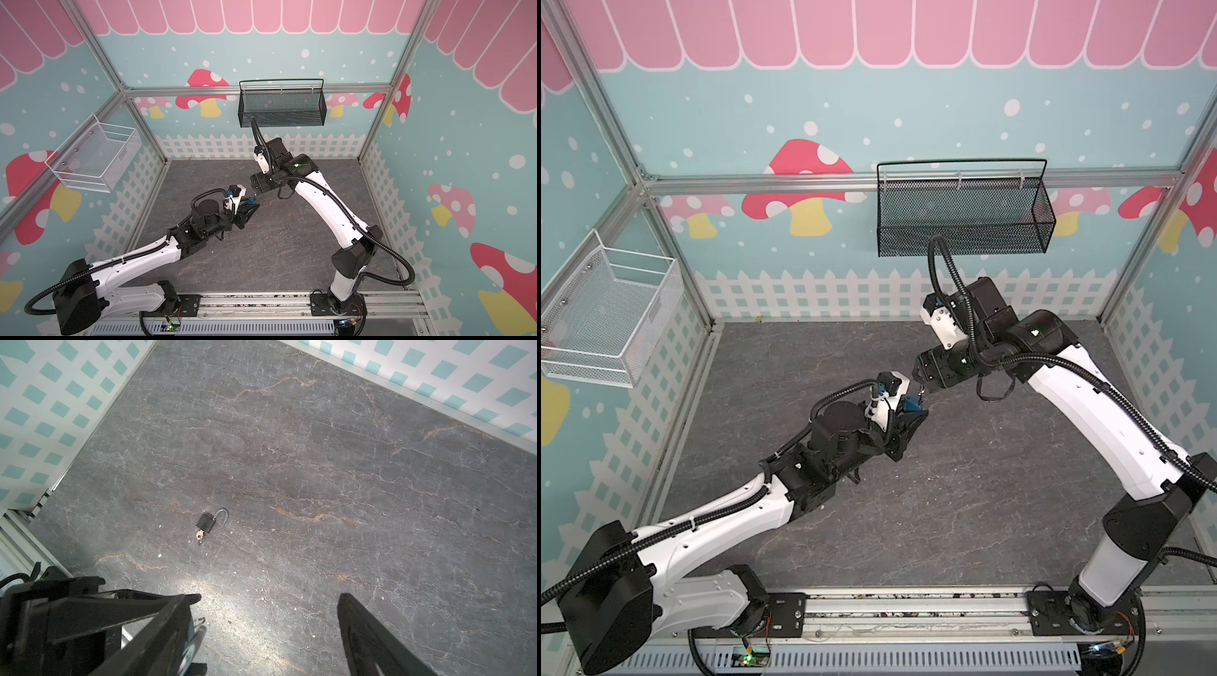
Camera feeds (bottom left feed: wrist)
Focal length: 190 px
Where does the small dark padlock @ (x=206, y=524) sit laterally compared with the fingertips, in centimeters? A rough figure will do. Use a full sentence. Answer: Measured left/right from the fingertips, the small dark padlock @ (x=206, y=524) sits 12 cm left.
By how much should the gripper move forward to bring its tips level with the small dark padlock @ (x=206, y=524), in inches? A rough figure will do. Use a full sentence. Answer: The remaining forward travel before the fingers are even with the small dark padlock @ (x=206, y=524) is 11 in.
